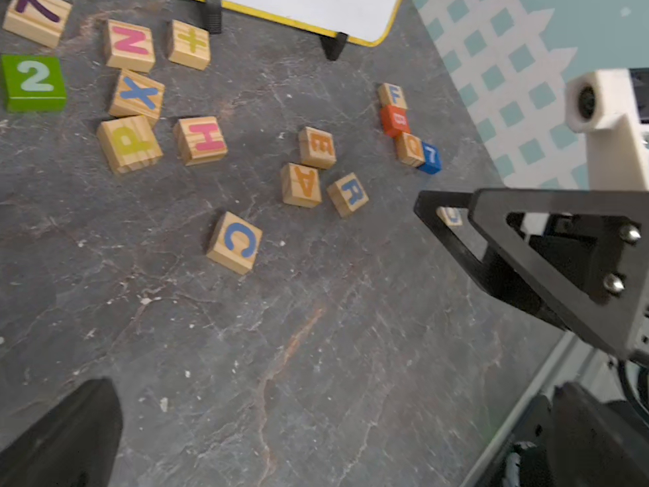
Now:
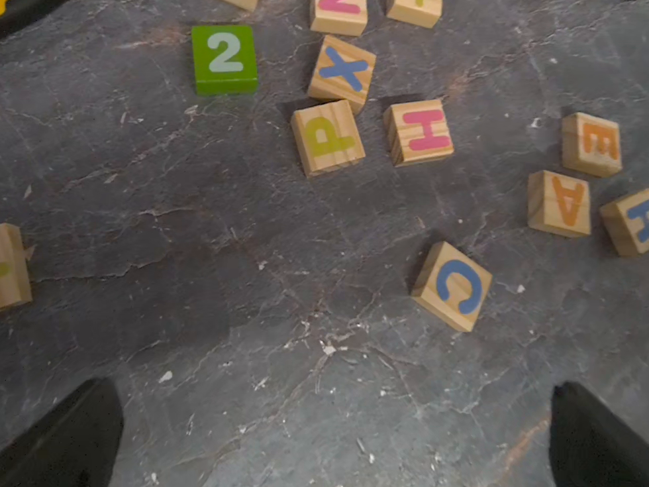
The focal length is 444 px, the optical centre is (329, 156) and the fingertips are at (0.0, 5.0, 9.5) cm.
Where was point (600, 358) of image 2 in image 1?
[336, 282]
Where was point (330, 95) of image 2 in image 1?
[130, 111]
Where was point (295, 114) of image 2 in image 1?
[102, 124]
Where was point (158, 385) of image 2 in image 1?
out of view
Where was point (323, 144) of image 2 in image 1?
[128, 146]
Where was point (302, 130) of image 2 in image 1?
[109, 136]
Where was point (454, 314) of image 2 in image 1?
[238, 258]
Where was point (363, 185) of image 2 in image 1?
[161, 179]
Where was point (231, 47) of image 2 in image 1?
[40, 72]
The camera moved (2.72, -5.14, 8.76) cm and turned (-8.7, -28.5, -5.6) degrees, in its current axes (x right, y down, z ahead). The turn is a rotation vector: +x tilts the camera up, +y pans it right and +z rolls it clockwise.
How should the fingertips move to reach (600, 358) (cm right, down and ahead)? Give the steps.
Same point in image 1: (336, 282)
Lens distortion: small
With the camera's turn undone = (336, 282) rotated by (8.7, 28.5, 5.6) degrees = (563, 234)
Disparity in y = 234 - 358 = -124 px
Pixels from centre = 234 - 156 = 78 px
Depth = (focal length · move down - pixels from centre · move ahead) / disparity = (444 · (-5.14) - 78 · 8.76) / (-124) = (-2282.16 - 683.28) / (-124) = -2965.44 / (-124) = 23.9 cm
Right of the camera ≈ 14.6 cm
Down from the camera ≈ 10.2 cm
Offset = (right, down, depth) - fingertips = (14.6, 10.2, 23.9) - (0.0, 5.0, 9.5) = (14.6, 5.2, 14.4) cm
Between the fingers? no
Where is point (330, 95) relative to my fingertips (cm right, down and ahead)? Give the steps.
Same point in image 1: (130, 111)
Lens distortion: small
With the camera's turn undone = (130, 111) rotated by (8.7, 28.5, 5.6) degrees = (369, 39)
Disparity in y = 39 - 95 = -56 px
Pixels from centre = 39 - 156 = -117 px
Depth = (focal length · move down - pixels from centre · move ahead) / disparity = (444 · (-5.14) - (-117) · 8.76) / (-56) = (-2282.16 - (-1024.92)) / (-56) = -1257.24 / (-56) = 22.5 cm
Right of the camera ≈ 0.0 cm
Down from the camera ≈ -2.9 cm
Offset = (right, down, depth) - fingertips = (0.0, -2.9, 22.5) - (0.0, 5.0, 9.5) = (0.0, -7.9, 13.0) cm
Between the fingers? no
